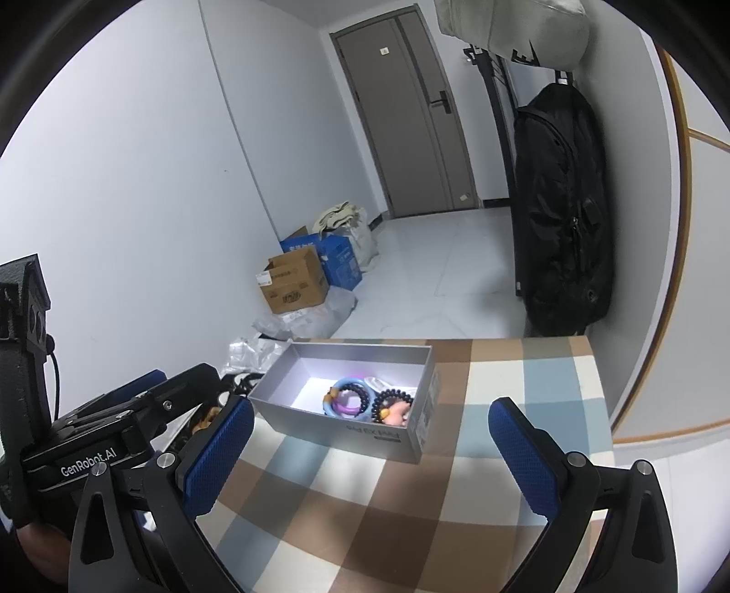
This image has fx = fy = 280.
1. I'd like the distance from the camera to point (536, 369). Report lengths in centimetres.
Somewhere near 27.0 cm.
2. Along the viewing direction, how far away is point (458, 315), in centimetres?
109.8 cm, roughly.
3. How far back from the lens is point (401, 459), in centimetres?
23.1 cm from the camera.
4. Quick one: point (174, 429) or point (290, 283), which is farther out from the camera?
Point (290, 283) sits farther back.
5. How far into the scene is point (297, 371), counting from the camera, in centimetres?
I'd say 35.0 cm.
